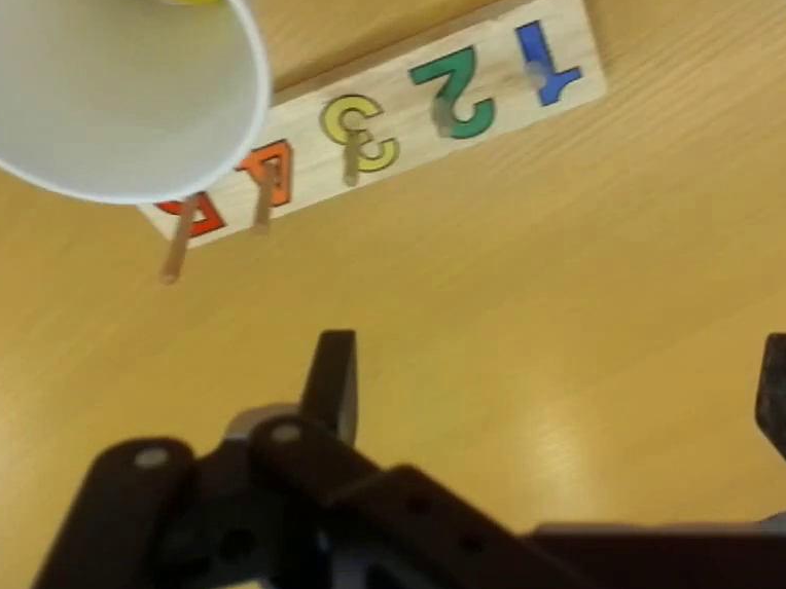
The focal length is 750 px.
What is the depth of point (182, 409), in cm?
48.6
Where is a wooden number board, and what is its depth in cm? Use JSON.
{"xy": [517, 56], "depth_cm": 30.5}
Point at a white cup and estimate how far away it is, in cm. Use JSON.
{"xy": [65, 84], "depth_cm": 23.5}
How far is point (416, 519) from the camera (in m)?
0.088
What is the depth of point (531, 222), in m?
0.386
